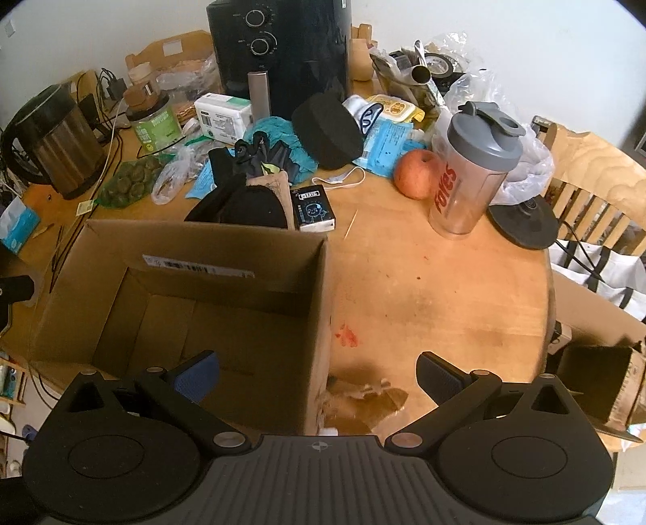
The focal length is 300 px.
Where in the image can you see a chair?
(597, 194)

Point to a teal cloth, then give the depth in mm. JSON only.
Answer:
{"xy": [278, 129], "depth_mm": 409}

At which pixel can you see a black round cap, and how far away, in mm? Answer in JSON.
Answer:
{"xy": [327, 131], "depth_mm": 400}

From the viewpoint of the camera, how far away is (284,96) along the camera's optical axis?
1.548 ft

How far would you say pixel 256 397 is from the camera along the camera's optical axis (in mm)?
318

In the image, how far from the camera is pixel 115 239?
0.261m

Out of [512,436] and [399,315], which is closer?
[512,436]

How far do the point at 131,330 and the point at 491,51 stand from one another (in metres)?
1.014

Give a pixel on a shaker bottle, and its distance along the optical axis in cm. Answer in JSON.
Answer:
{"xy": [472, 170], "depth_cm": 28.9}

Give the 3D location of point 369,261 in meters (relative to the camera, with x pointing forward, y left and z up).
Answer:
(0.401, -0.068, 0.026)

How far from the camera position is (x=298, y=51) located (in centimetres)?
39.3

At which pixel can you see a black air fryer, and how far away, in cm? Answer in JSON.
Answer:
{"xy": [290, 48], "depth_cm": 38.7}

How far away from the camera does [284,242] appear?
0.226 m

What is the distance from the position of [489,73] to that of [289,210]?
425 mm

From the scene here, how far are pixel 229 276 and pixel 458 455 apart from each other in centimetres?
25.7

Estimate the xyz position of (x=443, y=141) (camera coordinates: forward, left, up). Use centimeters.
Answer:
(44.4, -21.1, 23.6)

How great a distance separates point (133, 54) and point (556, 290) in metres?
1.364

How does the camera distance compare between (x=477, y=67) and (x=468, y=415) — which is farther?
(x=477, y=67)

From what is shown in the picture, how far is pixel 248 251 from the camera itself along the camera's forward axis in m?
0.242

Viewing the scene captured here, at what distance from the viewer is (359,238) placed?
1.371ft

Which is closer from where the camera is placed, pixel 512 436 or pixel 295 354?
pixel 512 436

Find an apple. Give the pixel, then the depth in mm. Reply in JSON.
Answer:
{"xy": [416, 173], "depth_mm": 406}

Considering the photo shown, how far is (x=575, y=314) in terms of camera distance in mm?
431
